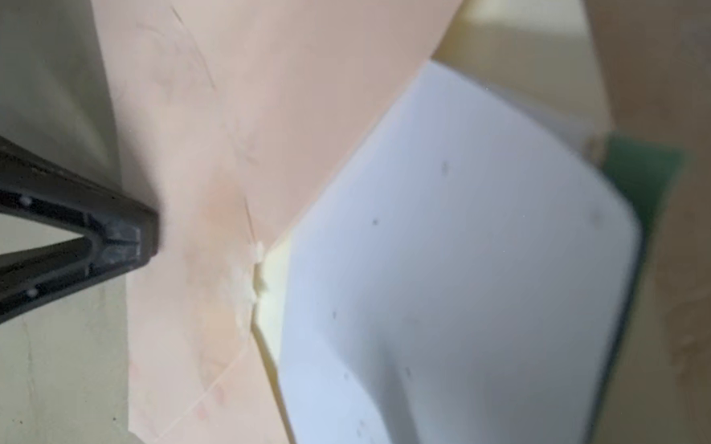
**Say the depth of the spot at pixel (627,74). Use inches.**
3.2 in

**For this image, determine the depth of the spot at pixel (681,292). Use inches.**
3.4 in

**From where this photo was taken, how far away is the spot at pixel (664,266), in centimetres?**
8.6 cm

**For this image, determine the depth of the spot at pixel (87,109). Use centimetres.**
16.4 cm

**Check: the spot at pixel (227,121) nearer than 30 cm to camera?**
yep

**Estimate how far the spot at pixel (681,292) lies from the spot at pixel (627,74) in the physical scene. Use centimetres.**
3.3 cm

